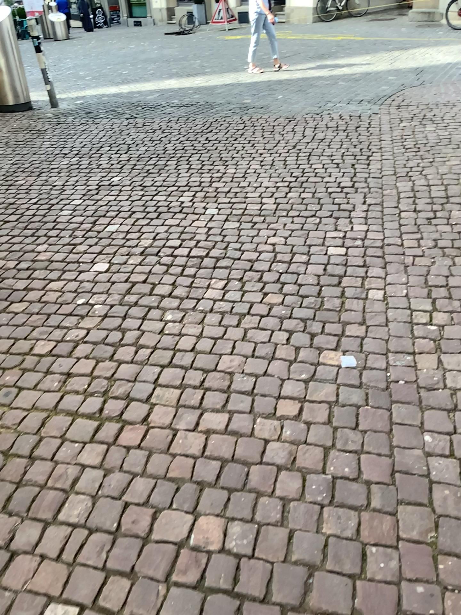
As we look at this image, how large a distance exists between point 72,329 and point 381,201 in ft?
7.45

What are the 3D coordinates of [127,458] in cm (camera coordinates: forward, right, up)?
(183, -36, -56)

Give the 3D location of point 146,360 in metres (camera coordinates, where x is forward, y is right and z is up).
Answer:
(2.29, -0.37, -0.27)

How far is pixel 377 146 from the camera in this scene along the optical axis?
15.4 ft

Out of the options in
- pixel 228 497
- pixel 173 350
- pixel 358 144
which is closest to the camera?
pixel 228 497

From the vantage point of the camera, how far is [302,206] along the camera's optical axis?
3.61 m

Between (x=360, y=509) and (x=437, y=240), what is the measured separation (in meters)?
1.91

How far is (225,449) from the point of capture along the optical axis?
1840 millimetres

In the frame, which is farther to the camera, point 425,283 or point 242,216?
point 242,216

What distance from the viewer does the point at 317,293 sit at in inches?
105

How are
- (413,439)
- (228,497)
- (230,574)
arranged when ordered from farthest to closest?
(413,439) → (228,497) → (230,574)

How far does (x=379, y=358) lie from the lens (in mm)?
2182

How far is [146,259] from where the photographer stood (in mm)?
3109

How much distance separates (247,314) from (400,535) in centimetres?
127

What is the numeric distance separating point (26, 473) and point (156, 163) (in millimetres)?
3475

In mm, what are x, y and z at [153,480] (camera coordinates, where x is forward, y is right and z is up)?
(1743, -258, -611)

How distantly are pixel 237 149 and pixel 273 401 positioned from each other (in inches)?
138

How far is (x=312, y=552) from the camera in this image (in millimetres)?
1481

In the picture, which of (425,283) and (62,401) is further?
(425,283)

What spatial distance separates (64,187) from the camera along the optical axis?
172 inches

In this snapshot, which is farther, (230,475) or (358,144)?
(358,144)

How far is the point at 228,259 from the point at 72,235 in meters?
1.18

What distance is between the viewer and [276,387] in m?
2.09
